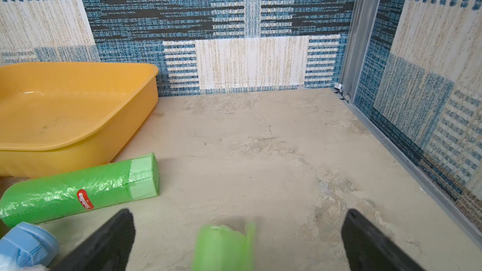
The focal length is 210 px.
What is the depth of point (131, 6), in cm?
43.5
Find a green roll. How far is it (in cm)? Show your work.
Location: (221, 258)
Opposite edges: (193, 258), (253, 259)
Apparent size = sqrt((253 - 193)**2 + (259 - 258)**2) = 60 px
Physical size ~ 4.8 cm
Distance from the camera = focal length * physical size / apparent size = 210 * 4.8 / 60 = 16.8 cm
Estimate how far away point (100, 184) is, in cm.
23.8
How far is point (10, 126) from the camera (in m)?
0.386
